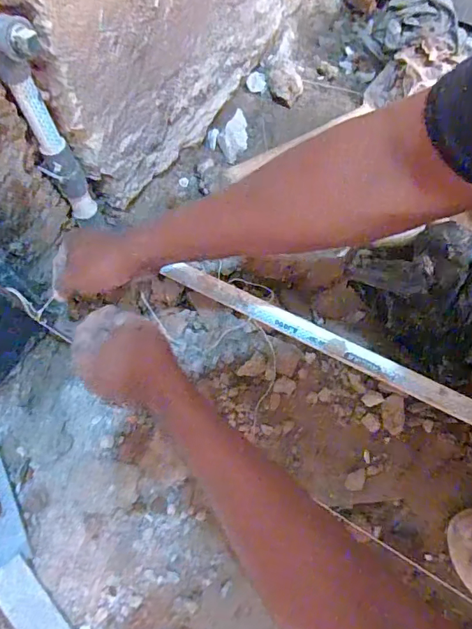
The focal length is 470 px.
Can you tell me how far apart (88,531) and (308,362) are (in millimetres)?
312

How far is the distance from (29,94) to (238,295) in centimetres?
31.0

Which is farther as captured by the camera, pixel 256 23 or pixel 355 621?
pixel 256 23

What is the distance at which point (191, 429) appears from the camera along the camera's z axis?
56.6 cm

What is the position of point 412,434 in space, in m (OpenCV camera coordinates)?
(0.208, 0.140, 0.549)

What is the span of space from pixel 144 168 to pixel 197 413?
0.333 metres

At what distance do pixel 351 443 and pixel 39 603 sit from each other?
1.203ft

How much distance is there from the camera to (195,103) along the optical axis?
0.670 meters

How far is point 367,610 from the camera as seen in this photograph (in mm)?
488

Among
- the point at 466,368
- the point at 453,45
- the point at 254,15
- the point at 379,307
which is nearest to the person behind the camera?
the point at 466,368

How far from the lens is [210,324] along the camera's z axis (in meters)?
0.616

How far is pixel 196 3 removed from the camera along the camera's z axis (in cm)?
55.7

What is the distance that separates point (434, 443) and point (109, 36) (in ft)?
1.861

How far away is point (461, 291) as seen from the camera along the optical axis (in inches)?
23.50

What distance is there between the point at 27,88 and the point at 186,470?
1.404 ft

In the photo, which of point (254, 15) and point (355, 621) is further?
point (254, 15)

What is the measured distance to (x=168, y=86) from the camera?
0.597m

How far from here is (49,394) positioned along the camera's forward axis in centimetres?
58.2

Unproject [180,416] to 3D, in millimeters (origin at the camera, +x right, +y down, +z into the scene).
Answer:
(-66, 123, 571)

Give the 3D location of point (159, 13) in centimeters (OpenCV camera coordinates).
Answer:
(-8.6, -33.8, 51.4)

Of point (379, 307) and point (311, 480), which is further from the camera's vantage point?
point (379, 307)

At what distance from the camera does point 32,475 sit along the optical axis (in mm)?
534

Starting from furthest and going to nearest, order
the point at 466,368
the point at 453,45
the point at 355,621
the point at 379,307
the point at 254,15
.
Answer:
the point at 453,45 → the point at 254,15 → the point at 379,307 → the point at 466,368 → the point at 355,621
